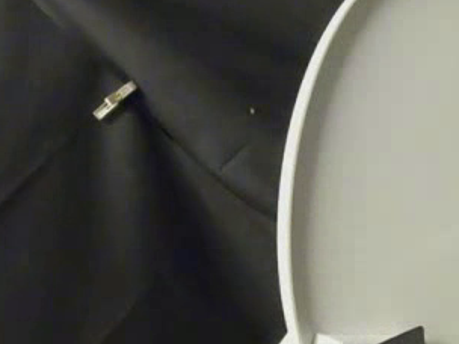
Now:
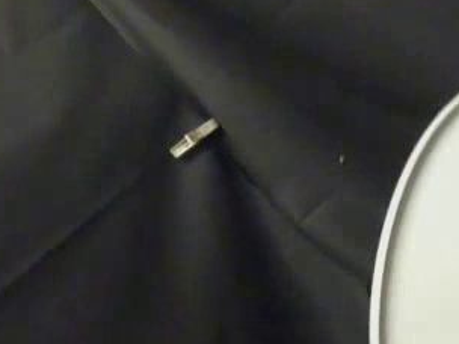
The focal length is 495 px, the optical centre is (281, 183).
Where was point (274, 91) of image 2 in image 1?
[183, 54]
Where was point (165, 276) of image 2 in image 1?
[97, 232]
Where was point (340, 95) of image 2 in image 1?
[242, 54]
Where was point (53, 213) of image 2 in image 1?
out of view
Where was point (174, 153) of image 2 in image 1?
[97, 115]
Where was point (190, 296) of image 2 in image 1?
[123, 249]
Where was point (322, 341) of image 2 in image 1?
[251, 286]
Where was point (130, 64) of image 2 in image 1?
[52, 37]
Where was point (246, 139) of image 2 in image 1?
[163, 98]
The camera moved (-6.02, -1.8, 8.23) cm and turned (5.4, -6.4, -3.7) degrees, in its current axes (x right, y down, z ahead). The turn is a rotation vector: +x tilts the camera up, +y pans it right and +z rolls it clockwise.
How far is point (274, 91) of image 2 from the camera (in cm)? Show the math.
In image 1: (183, 54)
Lens distortion: too large to triangulate
Depth ≈ 96.7 cm
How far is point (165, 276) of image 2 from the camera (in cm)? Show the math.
In image 1: (97, 232)
Lens distortion: too large to triangulate
Depth ≈ 96.7 cm
